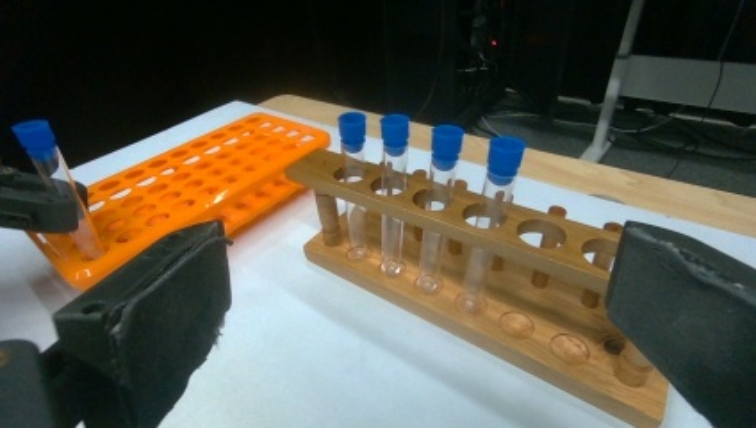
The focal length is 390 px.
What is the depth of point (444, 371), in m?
0.226
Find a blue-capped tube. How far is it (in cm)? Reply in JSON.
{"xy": [507, 147], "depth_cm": 17.8}
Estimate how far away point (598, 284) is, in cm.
16.5
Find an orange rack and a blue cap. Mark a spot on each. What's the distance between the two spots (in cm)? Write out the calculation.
Orange rack: pixel (213, 181), depth ≈ 33.2 cm
Blue cap: pixel (394, 122), depth ≈ 21.0 cm
Offset across the image ≈ 15.2 cm
Depth offset = 33.2 − 21.0 = 12.2 cm
Distance = √(offset across the image² + depth offset²) = √(15.2² + 12.2²) = 19.5 cm
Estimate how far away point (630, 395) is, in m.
0.191
